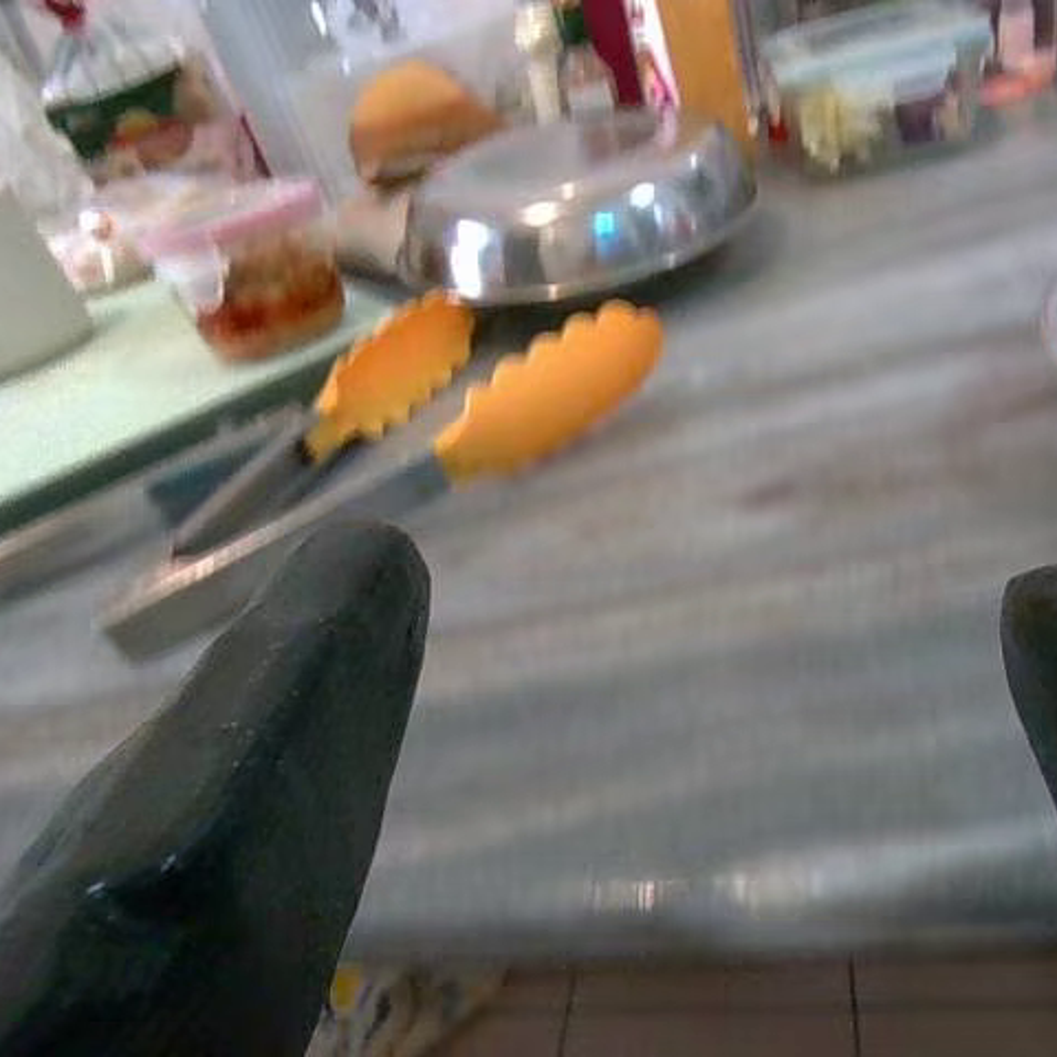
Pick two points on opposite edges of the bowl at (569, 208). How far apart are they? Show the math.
Physical size ≈ 15.4 cm
Edges: (409, 236), (752, 178)
Size in pixels = √((752 − 409)² + (236 − 178)²) = 348 px
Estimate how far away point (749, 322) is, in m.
0.325
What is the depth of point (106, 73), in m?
0.614
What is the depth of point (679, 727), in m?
0.178
